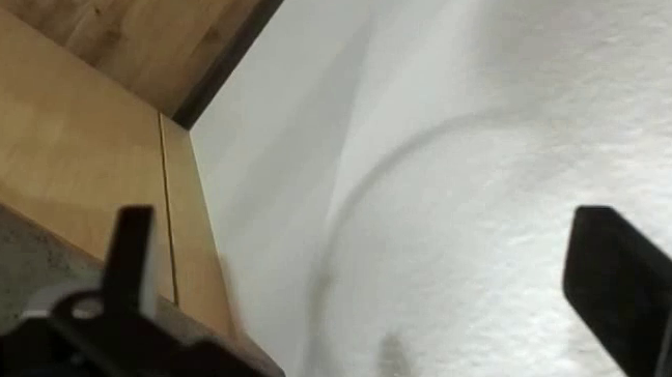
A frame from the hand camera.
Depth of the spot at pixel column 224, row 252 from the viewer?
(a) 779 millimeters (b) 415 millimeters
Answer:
a
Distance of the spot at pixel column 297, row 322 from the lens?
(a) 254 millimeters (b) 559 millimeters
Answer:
b
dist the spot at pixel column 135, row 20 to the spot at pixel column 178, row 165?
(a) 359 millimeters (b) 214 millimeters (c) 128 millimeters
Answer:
a
